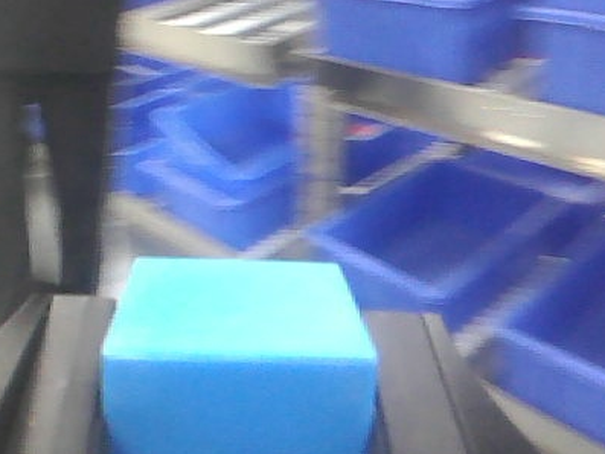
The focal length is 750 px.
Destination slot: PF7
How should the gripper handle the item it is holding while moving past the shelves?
Keep a steady, gentle grip on it and move slowly so it doesn't slip or hit the shelving.
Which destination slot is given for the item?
Slot PF7
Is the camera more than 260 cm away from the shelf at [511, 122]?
Nope.
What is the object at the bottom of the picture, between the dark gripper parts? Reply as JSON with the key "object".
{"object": "light blue block"}
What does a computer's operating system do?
It manages the computer's hardware and lets other programs run on it.
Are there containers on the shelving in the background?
Yes, there are.
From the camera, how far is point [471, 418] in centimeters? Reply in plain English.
In this image, the depth of point [471, 418] is roughly 9.5 cm.
